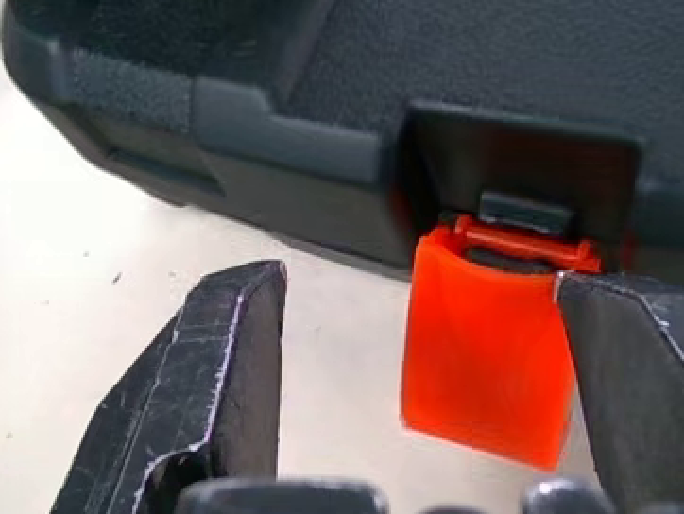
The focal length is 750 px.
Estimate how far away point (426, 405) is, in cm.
12.6
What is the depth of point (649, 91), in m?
0.098
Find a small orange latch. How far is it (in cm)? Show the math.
Location: (488, 375)
Edges: (469, 444), (514, 232)
Apparent size = sqrt((514 - 469)^2 + (444 - 232)^2) = 217 px
Real size: about 3.6 cm
Distance = focal length * real size / apparent size = 750 * 3.6 / 217 = 12.4 cm
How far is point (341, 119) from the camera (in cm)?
11.2
